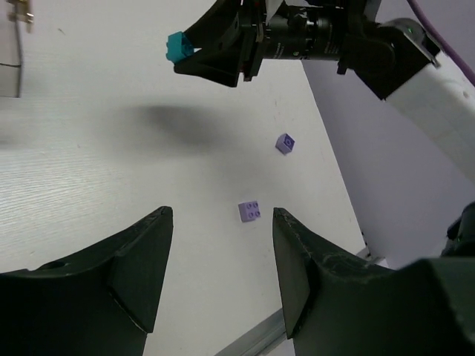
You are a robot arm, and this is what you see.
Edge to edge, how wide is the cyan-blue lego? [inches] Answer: 1.2 inches
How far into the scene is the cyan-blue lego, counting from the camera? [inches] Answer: 13.5 inches
